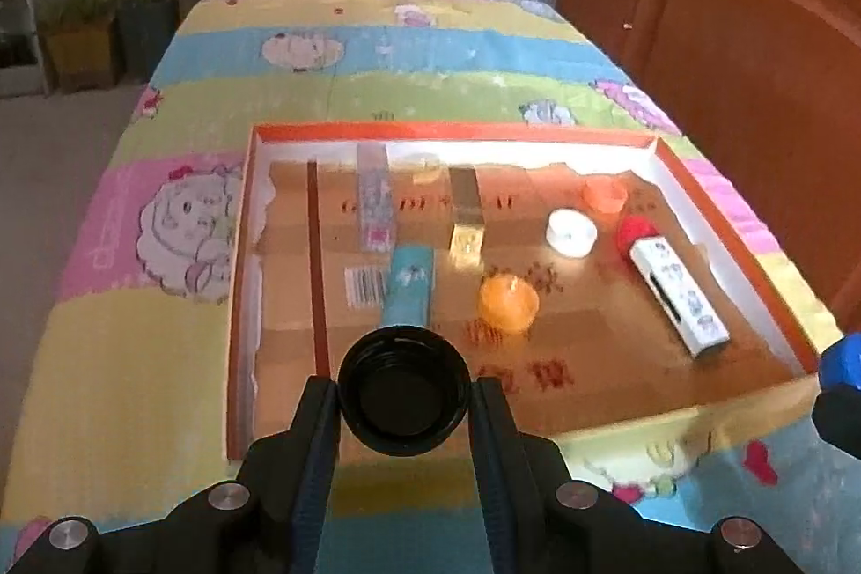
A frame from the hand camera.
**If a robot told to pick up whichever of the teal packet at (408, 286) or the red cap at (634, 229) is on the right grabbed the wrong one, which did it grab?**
the teal packet

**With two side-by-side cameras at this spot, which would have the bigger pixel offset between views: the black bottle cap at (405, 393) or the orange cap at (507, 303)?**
the black bottle cap

